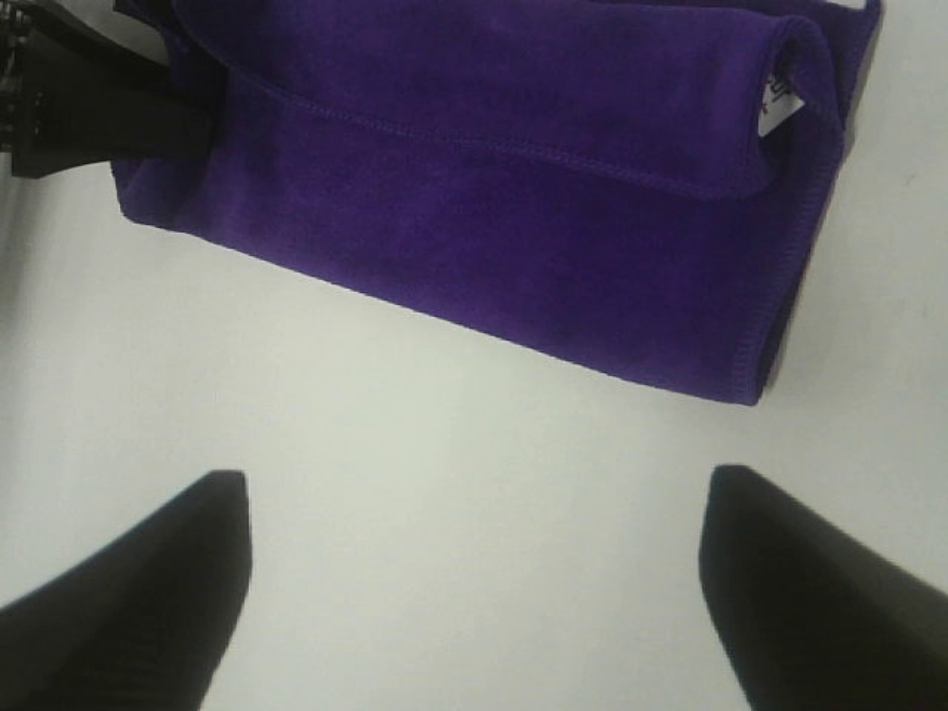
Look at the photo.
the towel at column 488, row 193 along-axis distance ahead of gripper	0.184 meters.
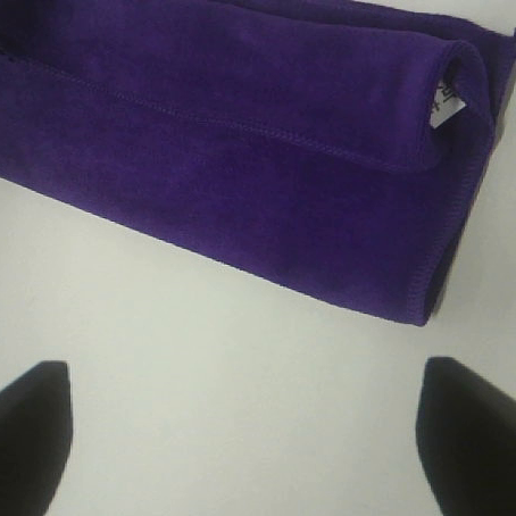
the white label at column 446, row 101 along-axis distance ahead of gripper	0.142 meters.
